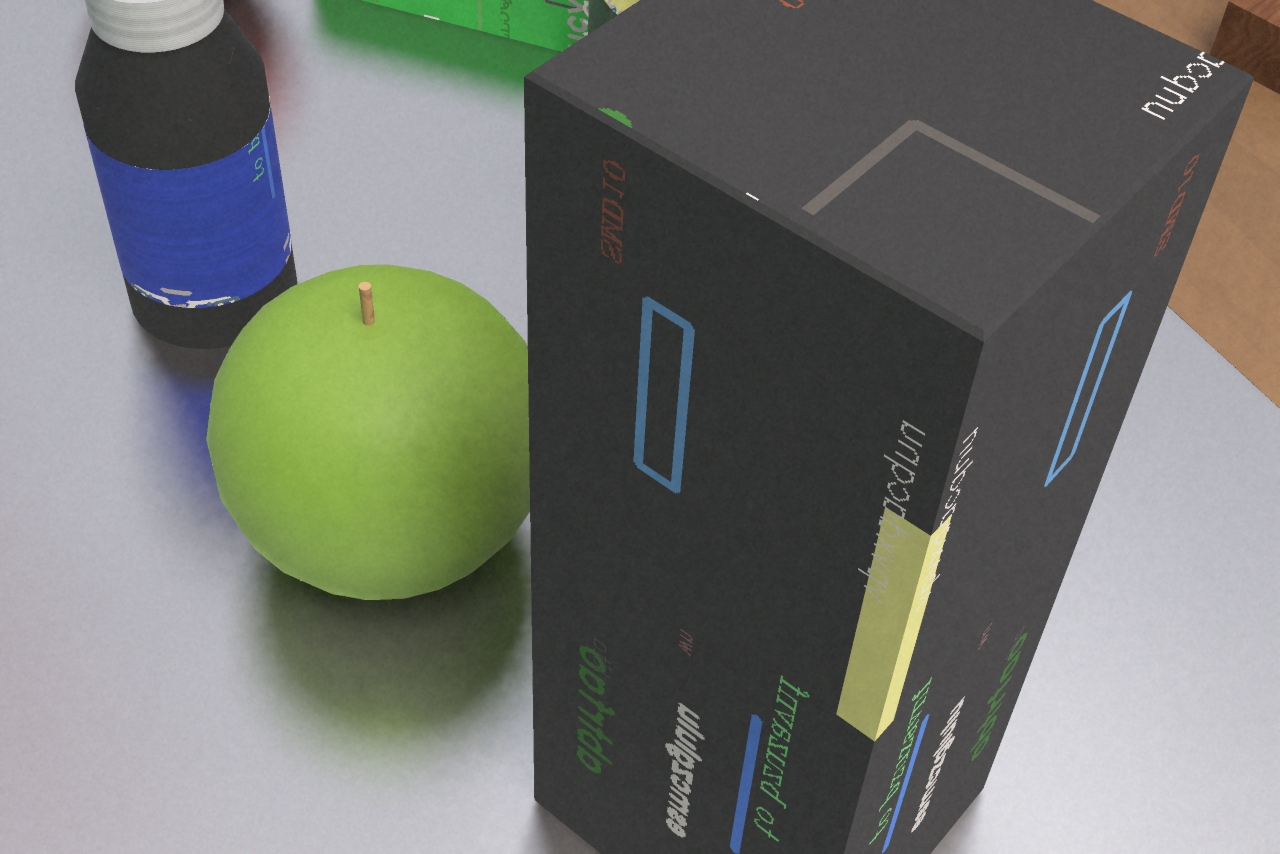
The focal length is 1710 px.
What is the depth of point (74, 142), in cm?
49.3
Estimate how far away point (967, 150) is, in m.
0.211
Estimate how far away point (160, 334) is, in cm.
44.1
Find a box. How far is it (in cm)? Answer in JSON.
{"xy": [830, 392], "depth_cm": 21.4}
